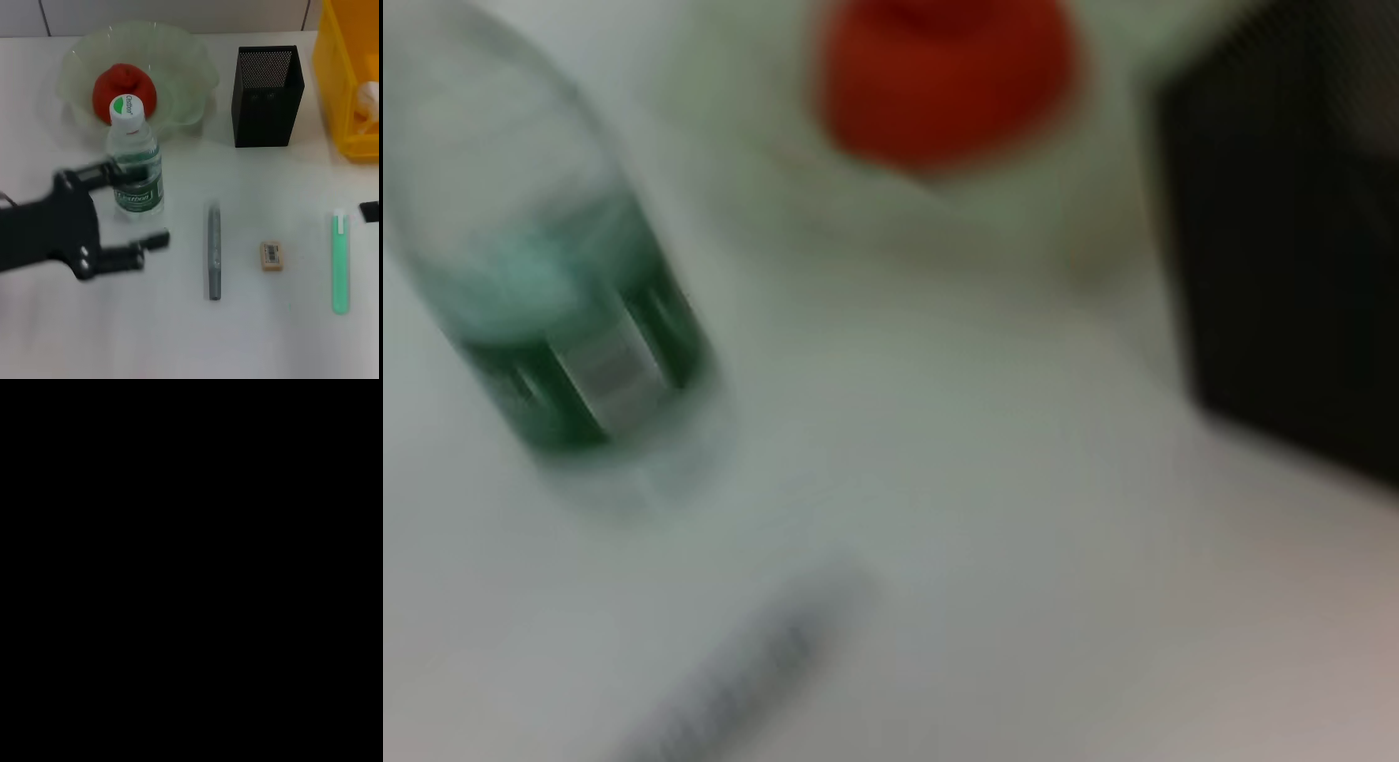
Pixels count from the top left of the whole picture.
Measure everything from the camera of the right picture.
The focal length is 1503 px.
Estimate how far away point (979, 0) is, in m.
0.457
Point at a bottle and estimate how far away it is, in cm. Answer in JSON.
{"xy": [530, 262], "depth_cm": 35.5}
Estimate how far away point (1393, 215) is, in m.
0.292
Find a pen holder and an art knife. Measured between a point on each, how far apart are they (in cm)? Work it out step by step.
Pen holder: at (1359, 232), depth ≈ 30.0 cm
Art knife: at (690, 721), depth ≈ 34.9 cm
Difference in the image plane ≈ 17.5 cm
Depth difference = 34.9 − 30.0 = 4.9 cm
Distance = √(difference in the image plane² + depth difference²) = √(17.5² + 4.9²) = 18.2 cm
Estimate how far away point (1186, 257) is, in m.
0.342
